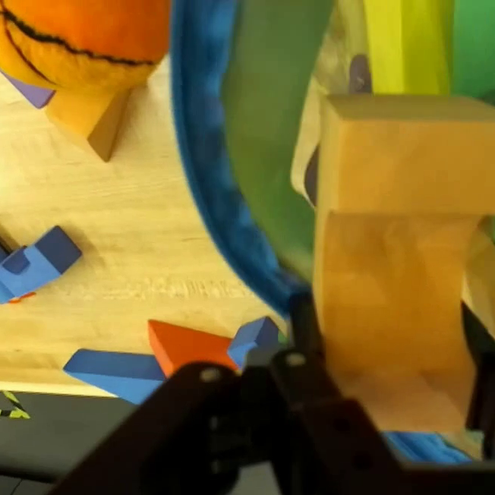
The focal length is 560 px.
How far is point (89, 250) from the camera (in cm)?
54.4
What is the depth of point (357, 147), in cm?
11.5
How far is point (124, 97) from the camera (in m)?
0.43
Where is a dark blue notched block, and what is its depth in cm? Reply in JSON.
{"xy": [36, 264], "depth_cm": 51.8}
